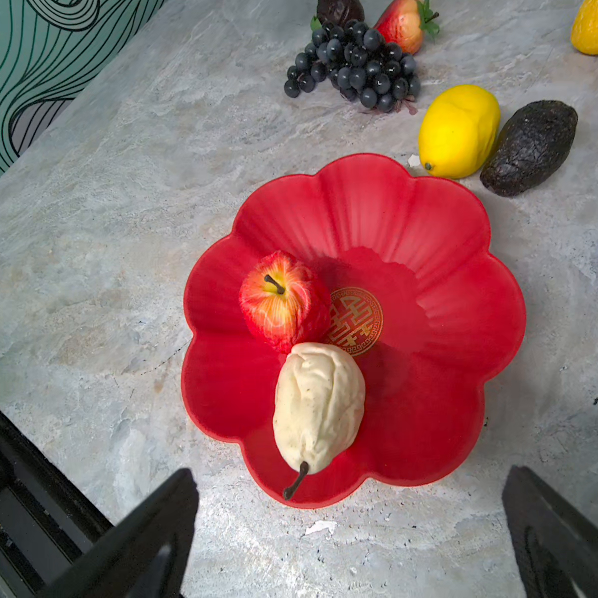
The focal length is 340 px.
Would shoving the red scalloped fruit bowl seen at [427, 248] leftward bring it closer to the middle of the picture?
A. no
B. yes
B.
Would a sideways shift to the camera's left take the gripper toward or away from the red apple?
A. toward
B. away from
A.
